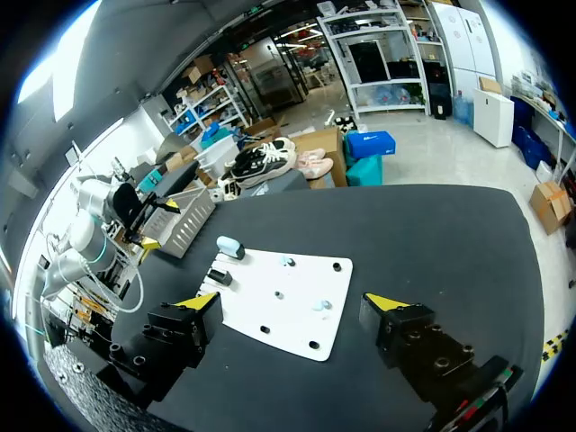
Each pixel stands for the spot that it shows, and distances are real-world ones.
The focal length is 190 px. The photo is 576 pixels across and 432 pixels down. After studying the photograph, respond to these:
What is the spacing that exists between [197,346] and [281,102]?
5.25m

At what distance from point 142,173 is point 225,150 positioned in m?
3.19

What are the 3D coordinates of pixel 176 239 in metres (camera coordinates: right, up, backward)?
(-0.334, -0.040, -0.479)

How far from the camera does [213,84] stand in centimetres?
255.1

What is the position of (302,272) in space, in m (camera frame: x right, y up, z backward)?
(0.018, -0.075, -0.302)

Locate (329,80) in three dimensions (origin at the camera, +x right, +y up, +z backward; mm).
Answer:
(1130, 4346, -4369)

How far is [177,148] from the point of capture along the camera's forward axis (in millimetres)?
3301

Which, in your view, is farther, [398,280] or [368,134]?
[368,134]

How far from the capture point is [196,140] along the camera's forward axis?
240.7 centimetres

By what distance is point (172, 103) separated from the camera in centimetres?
361.5

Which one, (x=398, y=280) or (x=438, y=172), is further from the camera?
(x=438, y=172)

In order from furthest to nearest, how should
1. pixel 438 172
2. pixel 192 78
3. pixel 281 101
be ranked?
pixel 281 101 > pixel 192 78 > pixel 438 172

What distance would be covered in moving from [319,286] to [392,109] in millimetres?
3179

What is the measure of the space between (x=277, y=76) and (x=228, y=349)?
17.009 feet

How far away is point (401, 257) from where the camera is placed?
0.25 meters

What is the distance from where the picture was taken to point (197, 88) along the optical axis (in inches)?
110.18

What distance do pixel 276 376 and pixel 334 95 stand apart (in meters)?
5.03

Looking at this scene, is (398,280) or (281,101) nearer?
(398,280)

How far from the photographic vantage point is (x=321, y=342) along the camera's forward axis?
0.22 meters

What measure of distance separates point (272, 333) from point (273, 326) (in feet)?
0.04

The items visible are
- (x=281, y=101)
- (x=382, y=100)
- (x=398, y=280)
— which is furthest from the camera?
(x=281, y=101)

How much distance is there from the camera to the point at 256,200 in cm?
52.3

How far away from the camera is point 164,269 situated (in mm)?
499
